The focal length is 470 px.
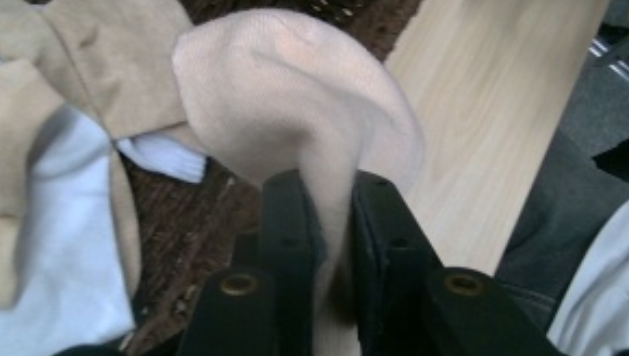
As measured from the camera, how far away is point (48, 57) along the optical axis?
0.700ft

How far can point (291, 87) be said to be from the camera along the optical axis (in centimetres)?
10.5

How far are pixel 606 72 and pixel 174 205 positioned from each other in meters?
1.343

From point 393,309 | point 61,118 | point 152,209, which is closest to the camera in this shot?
point 393,309

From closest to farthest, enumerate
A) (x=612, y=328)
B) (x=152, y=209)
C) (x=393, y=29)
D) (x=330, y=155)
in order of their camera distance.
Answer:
(x=330, y=155), (x=393, y=29), (x=152, y=209), (x=612, y=328)

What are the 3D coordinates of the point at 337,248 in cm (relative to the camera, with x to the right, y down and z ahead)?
(0.5, 1.4, 9.7)

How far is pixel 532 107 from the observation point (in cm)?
36.4

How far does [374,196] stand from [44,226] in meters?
0.184

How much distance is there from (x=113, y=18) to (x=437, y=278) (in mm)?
222

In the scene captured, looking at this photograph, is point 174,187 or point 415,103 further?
point 415,103

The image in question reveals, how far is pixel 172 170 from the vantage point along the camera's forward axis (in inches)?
9.68

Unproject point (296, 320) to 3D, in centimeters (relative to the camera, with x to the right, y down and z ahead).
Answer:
(-0.3, 2.4, 7.9)

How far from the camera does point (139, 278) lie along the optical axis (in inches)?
9.29

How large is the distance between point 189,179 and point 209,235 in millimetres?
49

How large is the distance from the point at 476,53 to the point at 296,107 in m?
0.285

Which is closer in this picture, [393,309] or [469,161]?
[393,309]

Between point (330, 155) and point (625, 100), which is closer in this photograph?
point (330, 155)

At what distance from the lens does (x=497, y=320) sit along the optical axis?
0.214 feet

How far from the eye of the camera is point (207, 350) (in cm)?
5.7

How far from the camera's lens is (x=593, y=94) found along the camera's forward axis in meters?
1.244

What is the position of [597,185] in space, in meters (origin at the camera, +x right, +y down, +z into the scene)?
(0.261, 0.007, 0.453)

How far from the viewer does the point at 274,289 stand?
0.069m

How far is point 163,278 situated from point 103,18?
0.455 feet
